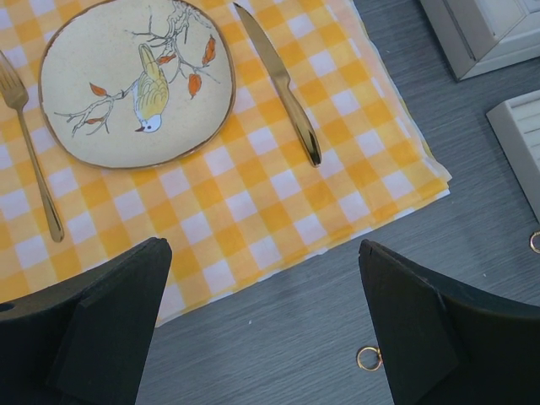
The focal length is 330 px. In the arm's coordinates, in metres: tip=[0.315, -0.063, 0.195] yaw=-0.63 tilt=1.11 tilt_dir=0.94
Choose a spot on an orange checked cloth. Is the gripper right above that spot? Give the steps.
Orange checked cloth: pixel (242, 208)
Spot straight below the gripper: (264, 265)
Gap right in the picture: about -0.022 m
Gap up in the picture: about 0.056 m
Picture right, in the arm's axes = (cos(yaw), sin(yaw)) = (cos(-0.63), sin(-0.63)) = (0.808, -0.589)
Picture up, in the arm's axes = (-sin(yaw), cos(yaw)) = (0.589, 0.808)
Move = gap right * picture right + gap up * picture up = -0.022 * (0.808, -0.589) + 0.056 * (0.589, 0.808) = (0.015, 0.058) m
New position = tip + move = (0.315, -0.063) + (0.015, 0.058) = (0.330, -0.005) m
Length of the move = sqrt(0.015^2 + 0.058^2) = 0.060 m
Lined up (within 0.02 m)? 0.060 >= 0.02, so no
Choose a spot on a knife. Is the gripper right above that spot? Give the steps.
Knife: pixel (274, 65)
Spot straight below the gripper: (264, 265)
Gap right in the picture: about 0.010 m
Gap up in the picture: about 0.217 m
Picture right, in the arm's axes = (cos(yaw), sin(yaw)) = (cos(-0.63), sin(-0.63)) = (0.808, -0.589)
Picture up, in the arm's axes = (-sin(yaw), cos(yaw)) = (0.589, 0.808)
Move = gap right * picture right + gap up * picture up = 0.010 * (0.808, -0.589) + 0.217 * (0.589, 0.808) = (0.136, 0.169) m
New position = tip + move = (0.315, -0.063) + (0.136, 0.169) = (0.451, 0.106) m
Length of the move = sqrt(0.136^2 + 0.169^2) = 0.217 m
Lined up (within 0.02 m)? 0.217 >= 0.02, so no
